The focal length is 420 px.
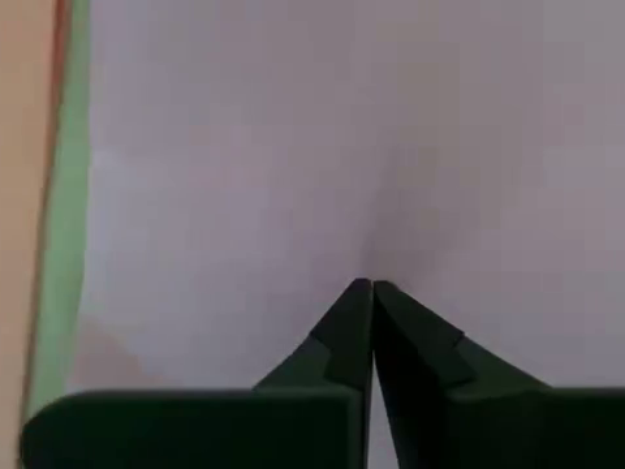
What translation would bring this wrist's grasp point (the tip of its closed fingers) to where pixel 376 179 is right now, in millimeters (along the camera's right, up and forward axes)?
(0, 33, 1)

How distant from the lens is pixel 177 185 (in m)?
0.11

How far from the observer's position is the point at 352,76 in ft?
0.37

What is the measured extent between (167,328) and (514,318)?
0.09 metres

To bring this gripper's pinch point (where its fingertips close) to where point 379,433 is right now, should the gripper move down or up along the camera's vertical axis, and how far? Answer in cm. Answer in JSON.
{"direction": "down", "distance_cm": 2.9}

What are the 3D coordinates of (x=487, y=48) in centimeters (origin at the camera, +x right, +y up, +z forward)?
(4.8, 5.1, 11.3)

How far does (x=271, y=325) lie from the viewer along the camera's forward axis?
0.10 meters

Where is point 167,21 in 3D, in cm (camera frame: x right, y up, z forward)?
(-3.9, 5.8, 11.6)

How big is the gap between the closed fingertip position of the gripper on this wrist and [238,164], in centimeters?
5.1

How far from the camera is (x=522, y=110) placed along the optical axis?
11.0 cm

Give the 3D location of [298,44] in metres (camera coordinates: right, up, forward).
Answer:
(-0.004, 0.051, 0.114)

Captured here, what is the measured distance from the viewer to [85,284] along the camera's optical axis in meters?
0.10

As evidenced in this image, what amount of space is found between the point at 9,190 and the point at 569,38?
0.505ft

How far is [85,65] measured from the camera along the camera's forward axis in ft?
0.38

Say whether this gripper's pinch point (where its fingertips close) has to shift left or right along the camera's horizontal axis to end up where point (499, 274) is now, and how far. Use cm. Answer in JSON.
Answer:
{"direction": "right", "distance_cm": 3.1}

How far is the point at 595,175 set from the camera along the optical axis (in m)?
0.11

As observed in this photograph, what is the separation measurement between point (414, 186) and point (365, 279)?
1.08 inches

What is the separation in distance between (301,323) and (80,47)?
0.310 feet

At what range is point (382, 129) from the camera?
11.1 cm

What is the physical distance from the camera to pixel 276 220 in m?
0.11

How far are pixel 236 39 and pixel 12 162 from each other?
0.214 feet
